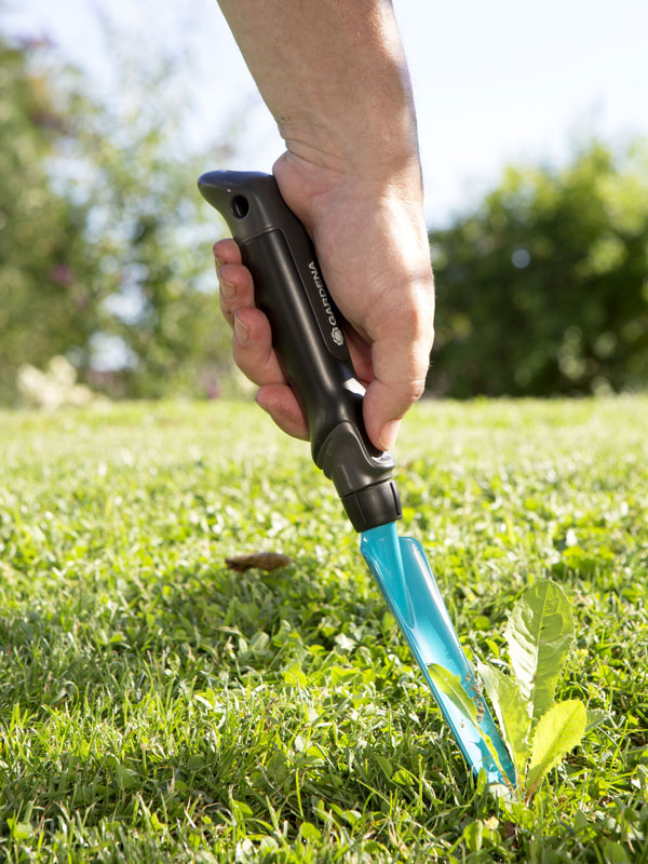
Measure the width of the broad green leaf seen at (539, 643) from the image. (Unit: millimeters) The physical width of the broad green leaf seen at (539, 643) comes out to 25 millimeters.
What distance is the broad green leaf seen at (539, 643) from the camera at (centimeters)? The broad green leaf seen at (539, 643) sits 43.3 centimeters from the camera.
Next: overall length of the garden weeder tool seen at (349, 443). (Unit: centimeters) In real life, the garden weeder tool seen at (349, 443) is about 29.3 centimeters long.
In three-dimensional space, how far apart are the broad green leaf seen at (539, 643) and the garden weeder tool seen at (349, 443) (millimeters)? The distance of the broad green leaf seen at (539, 643) from the garden weeder tool seen at (349, 443) is about 117 millimeters.
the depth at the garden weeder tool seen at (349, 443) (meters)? Along the camera's viewing axis, the garden weeder tool seen at (349, 443) is 0.478 meters out.
